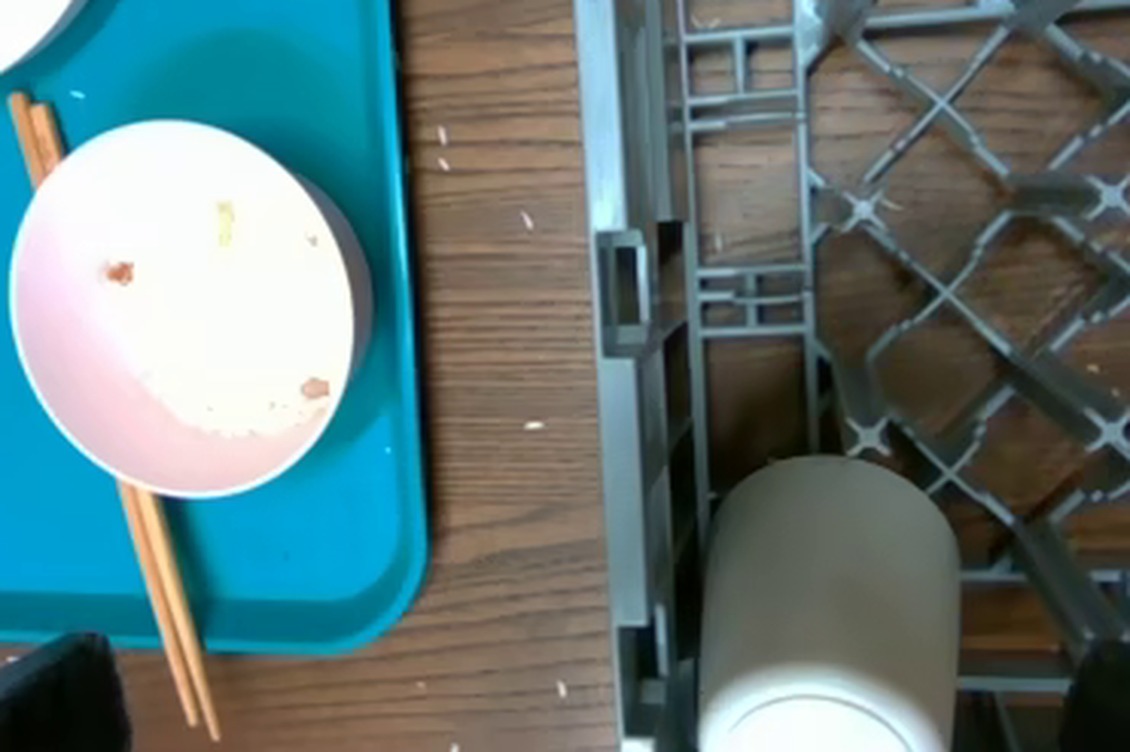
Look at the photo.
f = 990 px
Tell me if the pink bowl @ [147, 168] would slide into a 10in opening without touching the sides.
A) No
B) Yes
B
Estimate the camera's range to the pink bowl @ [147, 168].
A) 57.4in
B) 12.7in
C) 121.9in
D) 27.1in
B
